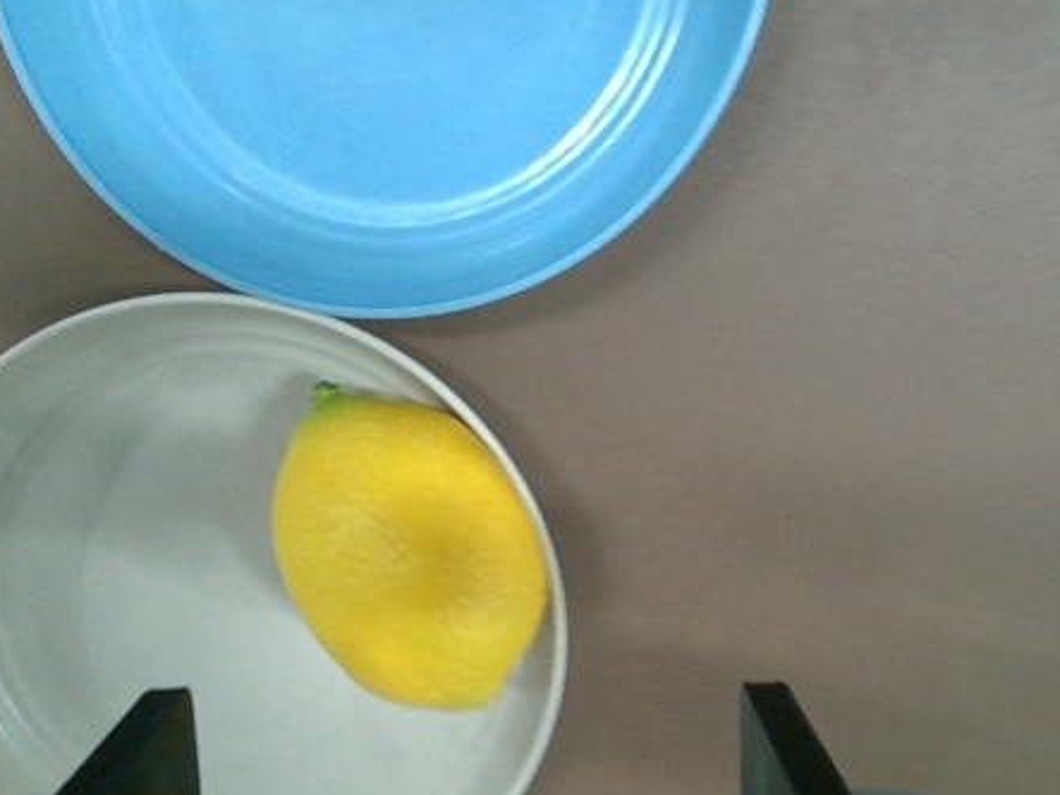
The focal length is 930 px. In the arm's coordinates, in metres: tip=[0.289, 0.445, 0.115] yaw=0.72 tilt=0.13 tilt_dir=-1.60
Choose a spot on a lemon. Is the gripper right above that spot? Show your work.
Lemon: at (407, 549)
Spot straight below the gripper: (510, 543)
Offset right in the picture ≈ -0.023 m
Offset up in the picture ≈ 0.003 m
Picture right, in the arm's axes = (cos(yaw), sin(yaw)) = (cos(0.72), sin(0.72)) = (0.752, 0.659)
Picture up, in the arm's axes = (-sin(yaw), cos(yaw)) = (-0.659, 0.752)
Move = offset right × picture right + offset up × picture up = -0.023 × (0.752, 0.659) + 0.003 × (-0.659, 0.752) = (-0.019, -0.013) m
New position = tip + move = (0.289, 0.445) + (-0.019, -0.013) = (0.270, 0.432) m
Distance to move = √((-0.019)² + (-0.013)²) = 0.023 m
Lined up (within 0.02 m)? 0.023 ≥ 0.02, so no
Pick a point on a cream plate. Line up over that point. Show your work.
Cream plate: at (72, 549)
Spot straight below the gripper: (510, 543)
Offset right in the picture ≈ -0.132 m
Offset up in the picture ≈ -0.017 m
Picture right, in the arm's axes = (cos(yaw), sin(yaw)) = (cos(0.72), sin(0.72)) = (0.752, 0.659)
Picture up, in the arm's axes = (-sin(yaw), cos(yaw)) = (-0.659, 0.752)
Move = offset right × picture right + offset up × picture up = -0.132 × (0.752, 0.659) + (-0.017) × (-0.659, 0.752) = (-0.088, -0.100) m
New position = tip + move = (0.289, 0.445) + (-0.088, -0.100) = (0.201, 0.345) m
Distance to move = √((-0.088)² + (-0.100)²) = 0.133 m
Lined up before moving (within 0.02 m)? 0.133 ≥ 0.02, so no
